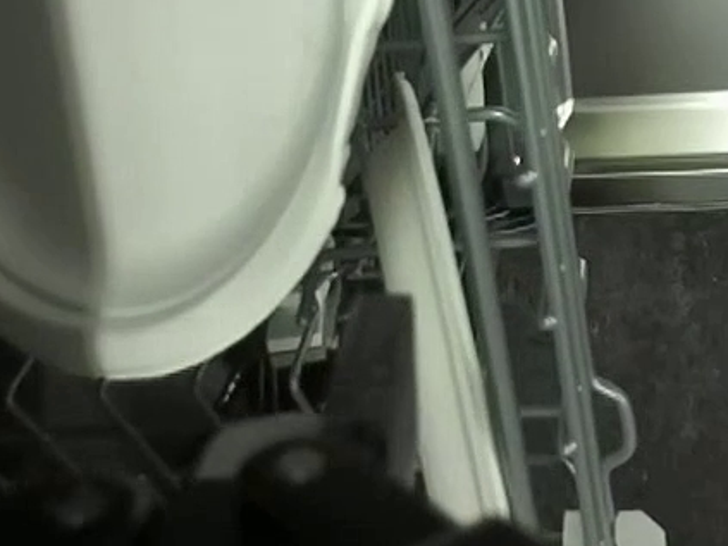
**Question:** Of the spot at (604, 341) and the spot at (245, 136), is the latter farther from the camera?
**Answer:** No

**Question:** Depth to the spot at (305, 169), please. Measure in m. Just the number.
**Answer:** 0.243

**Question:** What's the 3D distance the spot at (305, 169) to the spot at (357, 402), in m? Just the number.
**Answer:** 0.117

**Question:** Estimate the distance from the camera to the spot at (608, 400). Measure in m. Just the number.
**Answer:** 0.375

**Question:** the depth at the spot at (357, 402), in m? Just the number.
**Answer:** 0.131

